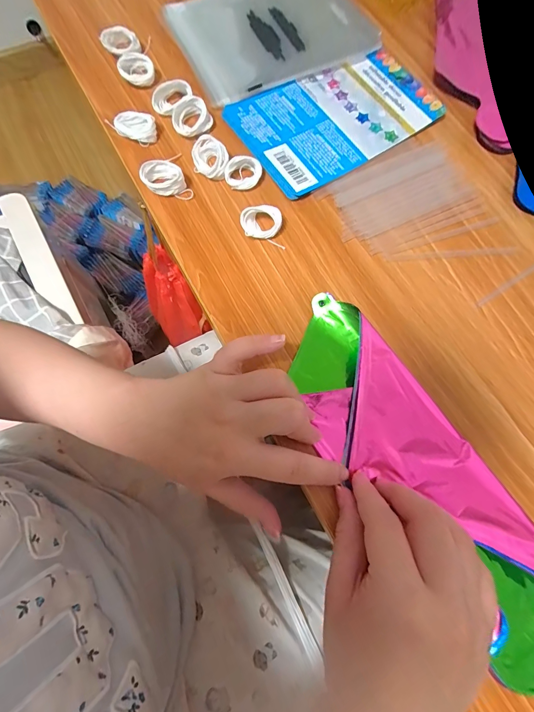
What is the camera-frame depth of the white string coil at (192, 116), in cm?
30.8
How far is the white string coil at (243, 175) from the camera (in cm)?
29.2
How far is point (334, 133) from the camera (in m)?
0.32
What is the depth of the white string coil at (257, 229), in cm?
28.0
